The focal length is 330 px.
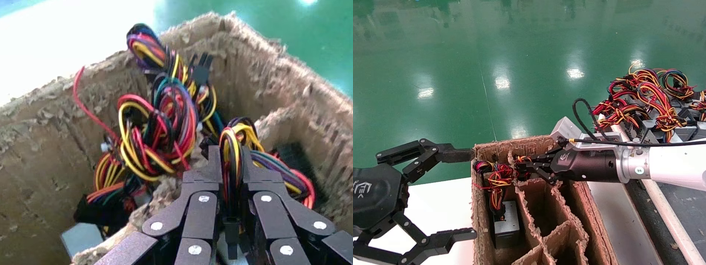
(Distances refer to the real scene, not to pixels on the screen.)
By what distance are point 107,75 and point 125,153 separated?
6.6 cm

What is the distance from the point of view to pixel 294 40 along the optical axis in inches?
69.71

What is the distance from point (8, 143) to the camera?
8.95 inches

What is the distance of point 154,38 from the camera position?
221mm

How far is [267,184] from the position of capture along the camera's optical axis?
12.3 centimetres

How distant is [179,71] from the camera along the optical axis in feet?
0.723

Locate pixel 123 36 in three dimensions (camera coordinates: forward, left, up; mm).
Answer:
(724, 112, 204)

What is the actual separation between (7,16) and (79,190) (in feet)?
2.239

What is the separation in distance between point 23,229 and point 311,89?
25.6 cm

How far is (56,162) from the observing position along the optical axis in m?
0.258

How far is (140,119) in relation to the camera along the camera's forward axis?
0.221 m

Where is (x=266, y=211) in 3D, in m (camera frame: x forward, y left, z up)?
(0.105, -0.030, -0.027)

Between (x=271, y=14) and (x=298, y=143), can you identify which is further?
(x=271, y=14)

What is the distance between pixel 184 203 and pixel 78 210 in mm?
160

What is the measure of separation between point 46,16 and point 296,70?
0.731m

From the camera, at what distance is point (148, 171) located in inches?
8.03

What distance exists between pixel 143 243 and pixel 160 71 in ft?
0.481

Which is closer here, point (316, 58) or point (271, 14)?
point (316, 58)

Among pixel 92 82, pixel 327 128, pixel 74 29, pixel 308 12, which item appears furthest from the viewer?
pixel 308 12

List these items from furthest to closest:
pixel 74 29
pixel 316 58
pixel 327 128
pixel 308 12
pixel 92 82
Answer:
pixel 308 12
pixel 316 58
pixel 74 29
pixel 92 82
pixel 327 128

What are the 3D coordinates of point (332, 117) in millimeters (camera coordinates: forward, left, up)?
(201, -101, 10)

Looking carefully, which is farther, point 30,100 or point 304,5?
point 304,5

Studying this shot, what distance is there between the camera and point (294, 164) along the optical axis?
0.771 feet
